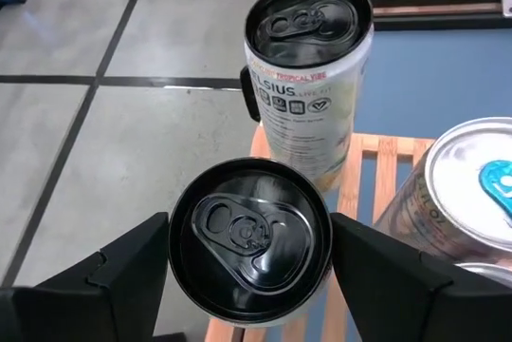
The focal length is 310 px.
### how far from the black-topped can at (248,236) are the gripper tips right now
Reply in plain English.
The fingertips are 0.5 inches from the black-topped can at (248,236).

